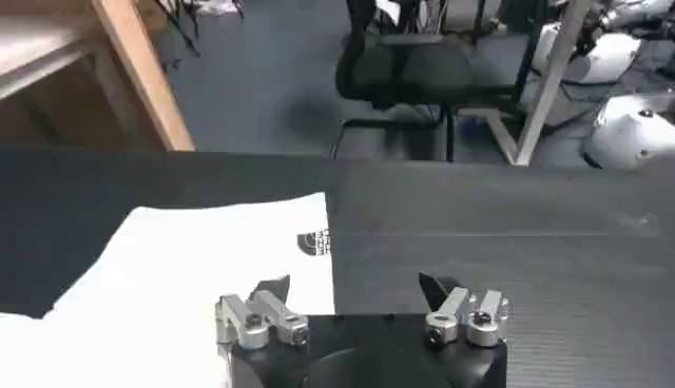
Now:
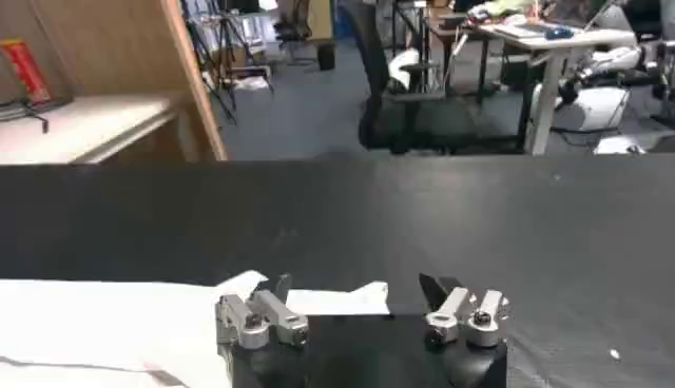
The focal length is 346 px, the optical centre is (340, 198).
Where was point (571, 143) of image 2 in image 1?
[571, 99]
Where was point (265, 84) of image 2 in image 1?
[233, 8]
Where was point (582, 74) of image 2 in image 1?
[605, 18]
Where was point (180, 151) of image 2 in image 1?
[105, 100]
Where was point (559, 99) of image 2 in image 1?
[573, 49]
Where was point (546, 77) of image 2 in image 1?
[566, 21]
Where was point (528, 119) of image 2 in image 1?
[530, 69]
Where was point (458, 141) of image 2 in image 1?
[450, 94]
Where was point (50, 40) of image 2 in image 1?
out of view
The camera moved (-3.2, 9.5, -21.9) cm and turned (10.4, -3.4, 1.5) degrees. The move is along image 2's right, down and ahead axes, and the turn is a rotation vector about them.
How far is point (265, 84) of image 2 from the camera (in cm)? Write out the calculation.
Same point in image 1: (233, 8)
Lens distortion: small
Corrected for the turn = (233, 8) rotated by (-10.4, 3.4, -1.5) degrees = (259, 88)
Parallax in x = 259 − 265 = -6 px, too small to triangulate
Depth ≈ 463.5 cm
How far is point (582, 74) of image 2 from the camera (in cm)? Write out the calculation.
Same point in image 1: (605, 18)
Lens distortion: small
Corrected for the turn = (605, 18) rotated by (-10.4, 3.4, -1.5) degrees = (613, 79)
Parallax in x = 613 − 582 = 31 px
Pixels from centre = 613 − 340 = 273 px
Depth = (focal length × move right − pixels from centre × move ahead) / parallax = (346 × (-3.2) − 273 × (-21.9)) / 31 = (-1107.2 − (-5978.7)) / 31 = 4871.5 / 31 = 157.1 cm
